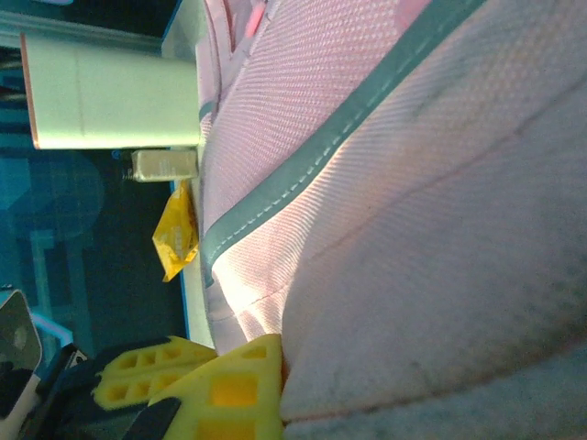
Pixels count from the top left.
depth separation the spot at column 267, row 346 to the spot at column 71, row 417: 8.3 centimetres.
the spot at column 11, row 213 vs the spot at column 19, row 39 nearer: The spot at column 19, row 39.
the spot at column 94, row 317 distance from viewpoint: 67.9 centimetres.
camera range to the spot at column 154, row 330: 73.4 centimetres.
